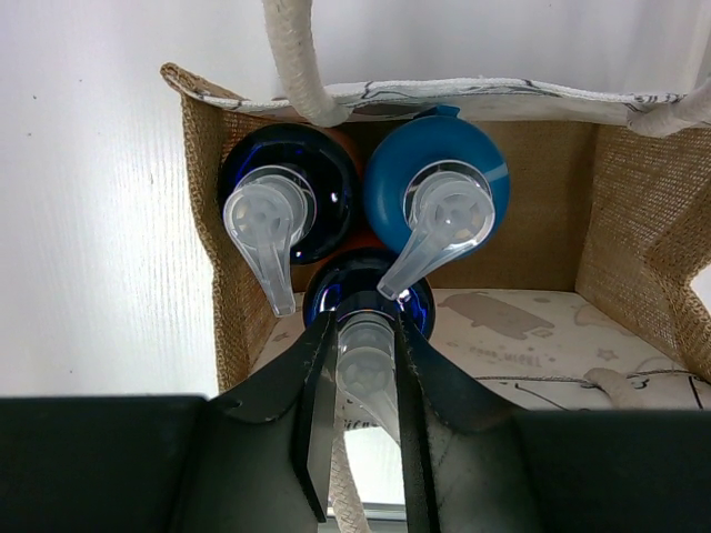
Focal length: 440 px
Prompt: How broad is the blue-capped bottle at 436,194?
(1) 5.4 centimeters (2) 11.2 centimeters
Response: (1) 5.4 centimeters

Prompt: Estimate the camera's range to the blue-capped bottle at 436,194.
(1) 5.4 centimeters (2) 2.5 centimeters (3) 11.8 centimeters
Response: (3) 11.8 centimeters

